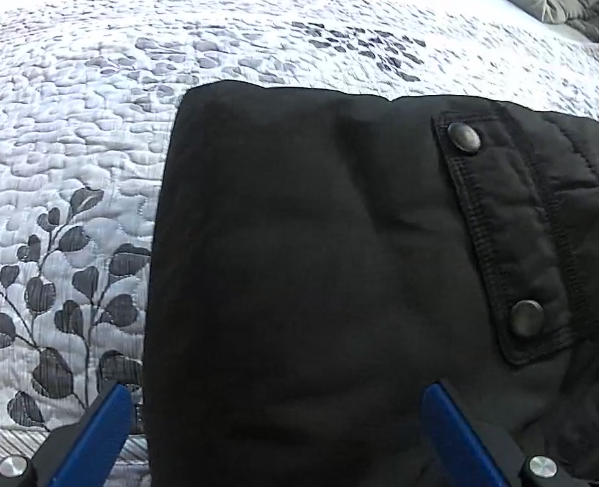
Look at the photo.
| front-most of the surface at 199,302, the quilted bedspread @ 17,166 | the surface at 199,302 |
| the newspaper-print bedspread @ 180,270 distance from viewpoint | newspaper-print bedspread not visible |
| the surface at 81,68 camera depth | 0.338 m |
